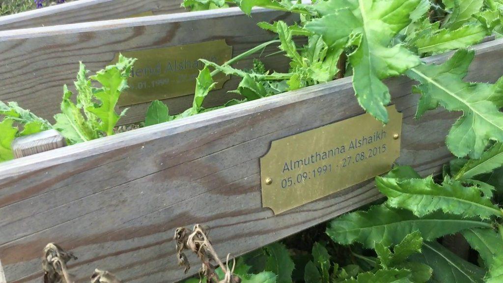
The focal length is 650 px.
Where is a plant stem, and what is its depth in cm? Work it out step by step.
Pixel: (246, 55)
Endpoints: (211, 72), (278, 39)
Size in pixels = sqrt((278 - 211)**2 + (72 - 39)**2) = 75 px
Physical size ~ 8.5 cm
Depth = focal length * physical size / size in pixels = 650 * 8.5 / 75 = 73.7 cm
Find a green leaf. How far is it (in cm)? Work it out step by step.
Pixel: (394, 226)
Endpoints: (326, 229), (489, 224)
Size in pixels = sqrt((489 - 326)**2 + (229 - 224)**2) = 163 px
Physical size ~ 16.6 cm
Depth = focal length * physical size / size in pixels = 650 * 16.6 / 163 = 66.2 cm
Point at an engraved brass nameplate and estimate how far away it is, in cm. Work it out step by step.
Pixel: (328, 160)
Endpoints: (262, 187), (401, 129)
Size in pixels = sqrt((401 - 262)**2 + (187 - 129)**2) = 151 px
Physical size ~ 14.2 cm
Depth = focal length * physical size / size in pixels = 650 * 14.2 / 151 = 61.1 cm
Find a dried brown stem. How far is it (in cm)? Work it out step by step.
Pixel: (203, 254)
Endpoints: (176, 229), (238, 282)
Size in pixels = sqrt((238 - 176)**2 + (282 - 229)**2) = 82 px
Physical size ~ 6.1 cm
Depth = focal length * physical size / size in pixels = 650 * 6.1 / 82 = 48.4 cm
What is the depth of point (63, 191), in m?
0.496
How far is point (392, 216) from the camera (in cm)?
65.9
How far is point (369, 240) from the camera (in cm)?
65.3
